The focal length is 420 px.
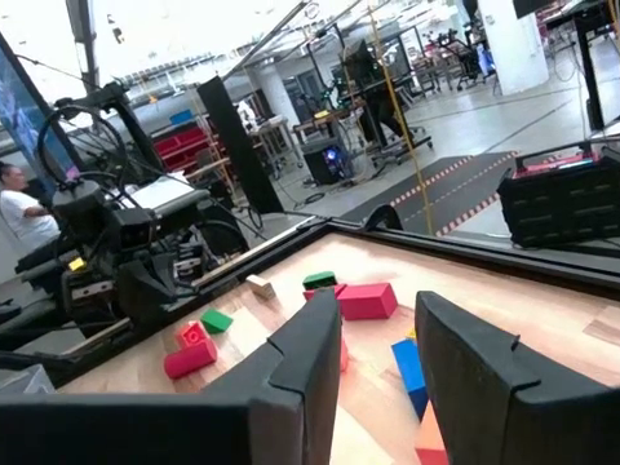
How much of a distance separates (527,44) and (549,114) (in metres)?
1.03

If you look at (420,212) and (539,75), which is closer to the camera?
(420,212)

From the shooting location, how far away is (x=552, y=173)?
77.02 inches

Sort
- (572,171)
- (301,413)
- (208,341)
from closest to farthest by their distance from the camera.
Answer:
(301,413) → (208,341) → (572,171)

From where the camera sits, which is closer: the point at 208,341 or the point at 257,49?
the point at 208,341

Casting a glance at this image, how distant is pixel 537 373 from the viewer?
6.0 cm

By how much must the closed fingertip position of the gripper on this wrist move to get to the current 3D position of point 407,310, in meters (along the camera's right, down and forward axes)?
(0.090, 0.067, 0.351)

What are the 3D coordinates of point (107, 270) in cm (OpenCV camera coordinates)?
(-26.0, 4.9, 56.1)

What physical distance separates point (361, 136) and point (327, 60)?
1.03 metres

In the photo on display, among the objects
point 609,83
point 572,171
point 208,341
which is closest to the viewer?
point 208,341

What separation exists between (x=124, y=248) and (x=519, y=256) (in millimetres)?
484

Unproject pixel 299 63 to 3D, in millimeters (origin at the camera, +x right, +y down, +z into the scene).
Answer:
(-119, -1947, 4878)

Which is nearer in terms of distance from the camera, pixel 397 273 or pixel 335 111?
pixel 397 273

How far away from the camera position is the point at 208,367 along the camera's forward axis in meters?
0.53

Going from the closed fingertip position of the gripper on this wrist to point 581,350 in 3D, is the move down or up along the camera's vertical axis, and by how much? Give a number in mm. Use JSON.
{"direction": "down", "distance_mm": 72}

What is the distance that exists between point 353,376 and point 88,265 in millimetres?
345

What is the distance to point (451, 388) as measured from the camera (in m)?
0.08

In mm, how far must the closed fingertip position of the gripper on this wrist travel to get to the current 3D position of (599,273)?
346

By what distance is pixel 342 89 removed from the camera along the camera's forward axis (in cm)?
462.3

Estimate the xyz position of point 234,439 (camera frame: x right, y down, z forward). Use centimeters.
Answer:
(-0.7, 1.8, 3.8)

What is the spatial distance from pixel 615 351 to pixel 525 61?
521.4 cm

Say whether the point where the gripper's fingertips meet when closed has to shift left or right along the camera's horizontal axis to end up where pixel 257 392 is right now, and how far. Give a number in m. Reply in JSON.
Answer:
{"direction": "left", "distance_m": 0.026}

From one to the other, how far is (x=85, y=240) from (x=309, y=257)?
0.34 m

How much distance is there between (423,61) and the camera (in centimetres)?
507.4

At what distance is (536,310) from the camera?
1.208 feet

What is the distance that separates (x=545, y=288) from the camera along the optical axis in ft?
1.28

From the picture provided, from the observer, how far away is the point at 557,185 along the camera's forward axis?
196.9 cm
